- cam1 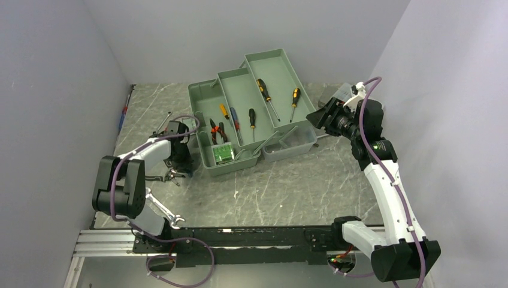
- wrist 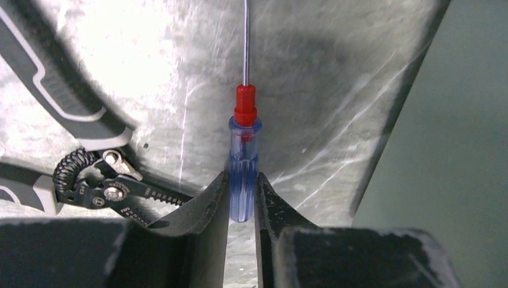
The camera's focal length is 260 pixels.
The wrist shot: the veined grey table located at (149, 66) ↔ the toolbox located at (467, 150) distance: 5.0 inches
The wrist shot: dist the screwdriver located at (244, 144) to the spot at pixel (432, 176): 3.3 inches
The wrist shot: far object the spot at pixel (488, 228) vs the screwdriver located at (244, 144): The screwdriver located at (244, 144)
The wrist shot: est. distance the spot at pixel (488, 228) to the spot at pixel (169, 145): 5.3 inches
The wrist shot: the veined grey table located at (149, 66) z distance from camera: 4.3 inches
